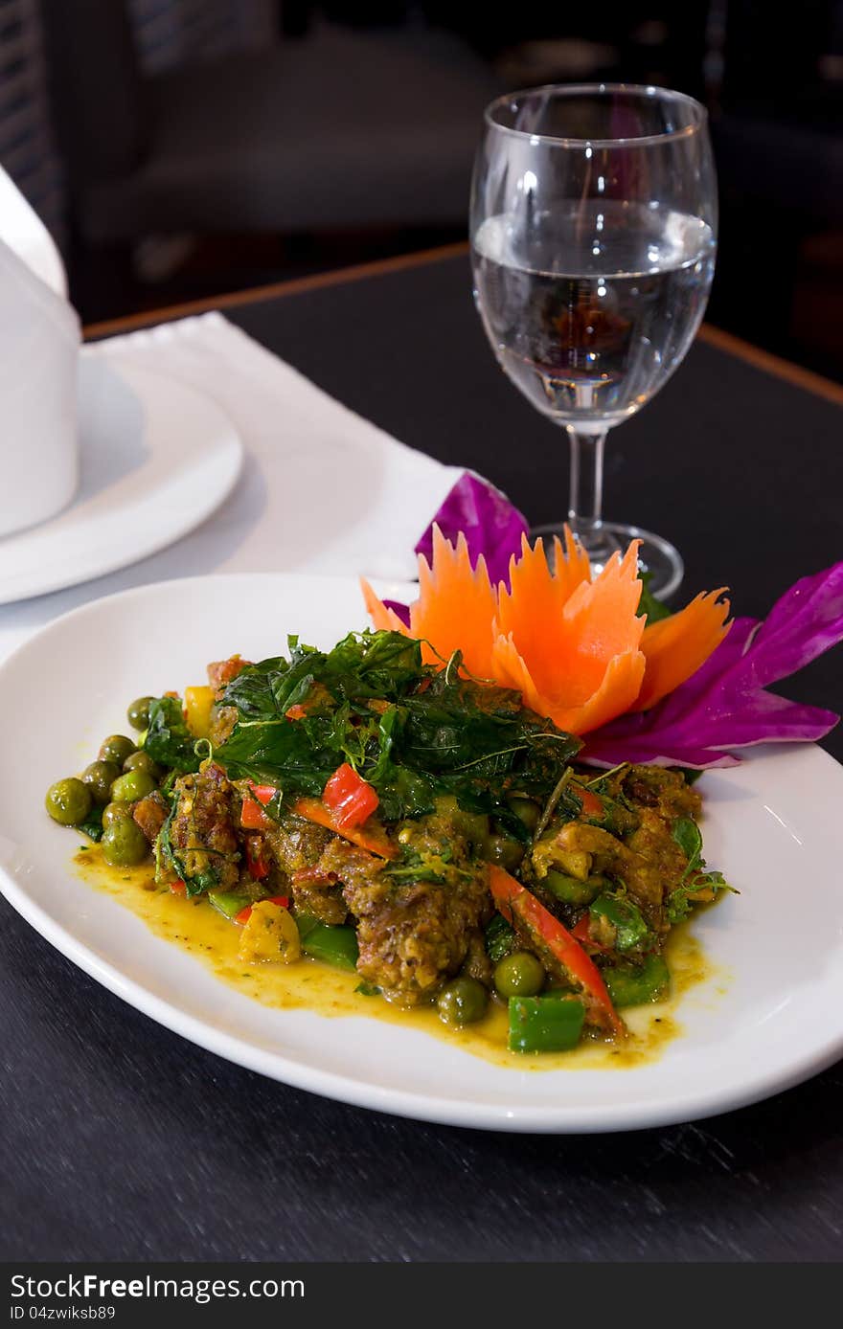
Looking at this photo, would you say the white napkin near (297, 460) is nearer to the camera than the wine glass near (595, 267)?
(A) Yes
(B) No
(B)
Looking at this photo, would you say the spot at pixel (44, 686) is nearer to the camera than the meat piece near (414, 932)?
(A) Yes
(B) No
(B)
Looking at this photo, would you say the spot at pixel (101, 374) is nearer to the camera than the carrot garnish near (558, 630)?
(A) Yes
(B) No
(B)
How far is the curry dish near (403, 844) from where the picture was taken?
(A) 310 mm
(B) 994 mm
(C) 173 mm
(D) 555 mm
(D)
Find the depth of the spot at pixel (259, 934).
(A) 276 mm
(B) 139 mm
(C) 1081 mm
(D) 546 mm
(D)
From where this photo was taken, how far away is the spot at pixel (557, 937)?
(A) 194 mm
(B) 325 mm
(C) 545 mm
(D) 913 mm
(C)
